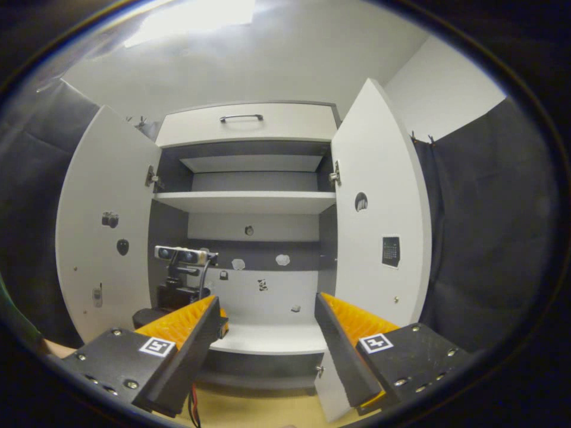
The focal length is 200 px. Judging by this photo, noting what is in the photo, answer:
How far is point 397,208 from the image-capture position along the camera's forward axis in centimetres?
21.2

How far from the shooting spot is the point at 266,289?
67.9 cm

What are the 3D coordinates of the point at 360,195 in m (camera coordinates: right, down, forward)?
(0.134, -0.037, 0.320)

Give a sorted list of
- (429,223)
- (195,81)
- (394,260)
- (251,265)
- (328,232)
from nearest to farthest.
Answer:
1. (429,223)
2. (394,260)
3. (328,232)
4. (251,265)
5. (195,81)

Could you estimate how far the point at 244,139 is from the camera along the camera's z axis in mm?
461

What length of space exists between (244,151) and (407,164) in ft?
1.506

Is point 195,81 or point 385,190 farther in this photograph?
point 195,81

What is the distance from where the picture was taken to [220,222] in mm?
713

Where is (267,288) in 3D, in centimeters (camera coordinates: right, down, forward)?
(-6.5, 32.3, 68.0)

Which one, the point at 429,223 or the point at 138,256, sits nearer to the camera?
the point at 429,223

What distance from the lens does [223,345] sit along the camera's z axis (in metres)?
0.418

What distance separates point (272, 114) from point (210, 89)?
163.3 centimetres

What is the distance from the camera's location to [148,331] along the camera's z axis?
67 millimetres

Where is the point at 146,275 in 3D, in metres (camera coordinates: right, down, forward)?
(-0.350, 0.178, 0.365)

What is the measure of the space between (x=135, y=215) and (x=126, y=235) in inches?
2.36

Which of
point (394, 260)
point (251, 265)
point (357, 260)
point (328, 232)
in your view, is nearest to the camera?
point (394, 260)

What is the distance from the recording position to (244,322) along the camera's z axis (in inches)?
24.46

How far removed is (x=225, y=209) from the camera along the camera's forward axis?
634 mm

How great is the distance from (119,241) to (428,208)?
0.517m

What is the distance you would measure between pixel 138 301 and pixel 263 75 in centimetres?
211.8

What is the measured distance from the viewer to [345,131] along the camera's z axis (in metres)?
0.369

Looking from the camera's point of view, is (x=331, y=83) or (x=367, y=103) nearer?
(x=367, y=103)

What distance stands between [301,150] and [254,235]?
394 mm
